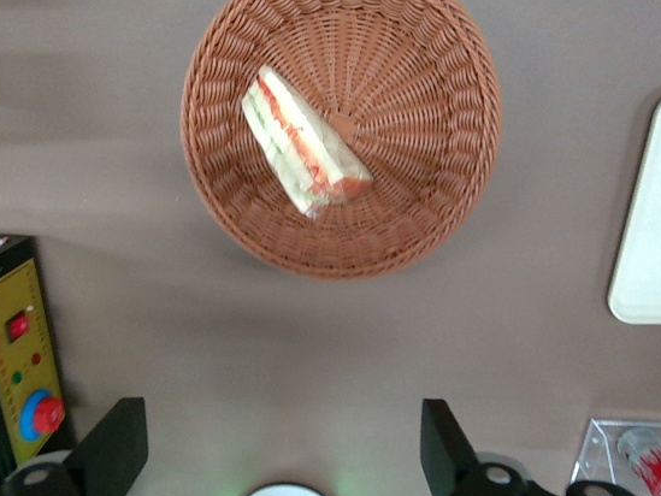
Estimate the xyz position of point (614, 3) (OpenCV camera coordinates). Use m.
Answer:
(0.261, -0.225, 0.436)

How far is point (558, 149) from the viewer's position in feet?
1.592

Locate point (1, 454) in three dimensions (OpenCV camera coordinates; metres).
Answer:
(-0.356, 0.224, 0.493)

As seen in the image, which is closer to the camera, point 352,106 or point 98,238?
point 352,106

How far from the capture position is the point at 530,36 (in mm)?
447

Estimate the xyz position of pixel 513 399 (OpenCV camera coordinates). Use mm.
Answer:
(236, 195, 602)

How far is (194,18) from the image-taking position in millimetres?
447

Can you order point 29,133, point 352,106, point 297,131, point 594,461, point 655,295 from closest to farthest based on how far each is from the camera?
point 297,131, point 352,106, point 29,133, point 655,295, point 594,461

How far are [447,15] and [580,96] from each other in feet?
0.579

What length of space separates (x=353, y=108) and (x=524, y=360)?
0.373 meters

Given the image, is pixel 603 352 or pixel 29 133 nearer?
pixel 29 133

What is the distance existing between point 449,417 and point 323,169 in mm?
270

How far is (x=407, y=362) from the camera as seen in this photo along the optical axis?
1.918ft

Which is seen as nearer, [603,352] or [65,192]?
[65,192]

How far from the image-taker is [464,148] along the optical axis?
450 millimetres

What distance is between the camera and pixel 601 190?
1.643 feet

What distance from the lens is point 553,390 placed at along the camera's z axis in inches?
23.45

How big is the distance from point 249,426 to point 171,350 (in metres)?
0.151

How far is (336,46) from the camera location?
0.439 metres

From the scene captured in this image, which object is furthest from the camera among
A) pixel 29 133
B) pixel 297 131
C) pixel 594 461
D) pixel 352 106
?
pixel 594 461

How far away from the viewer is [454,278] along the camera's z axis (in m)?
0.541

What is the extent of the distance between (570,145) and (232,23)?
1.151ft

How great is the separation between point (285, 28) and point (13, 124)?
0.306 metres
